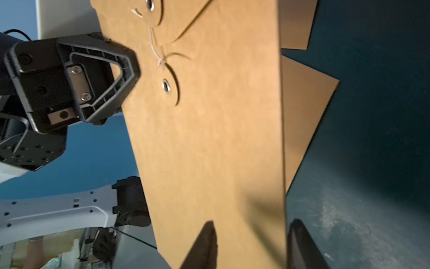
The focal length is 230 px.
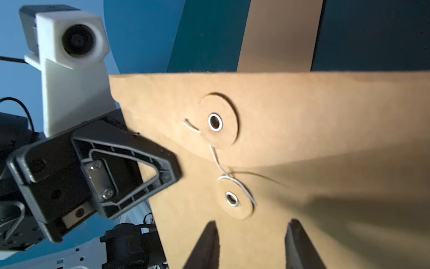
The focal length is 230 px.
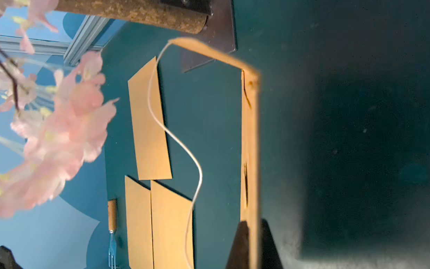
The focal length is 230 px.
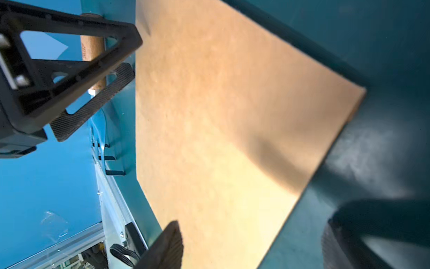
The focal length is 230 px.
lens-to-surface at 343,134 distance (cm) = 7.8
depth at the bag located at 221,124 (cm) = 13.6
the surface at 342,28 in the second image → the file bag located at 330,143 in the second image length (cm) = 31.5
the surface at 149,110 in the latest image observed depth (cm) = 22.1
